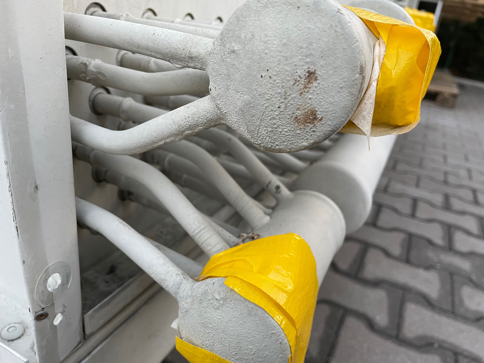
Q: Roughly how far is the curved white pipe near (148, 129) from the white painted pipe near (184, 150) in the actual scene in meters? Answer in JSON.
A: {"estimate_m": 0.150}
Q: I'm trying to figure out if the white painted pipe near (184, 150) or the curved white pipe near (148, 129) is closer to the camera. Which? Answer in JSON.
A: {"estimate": "curved white pipe"}
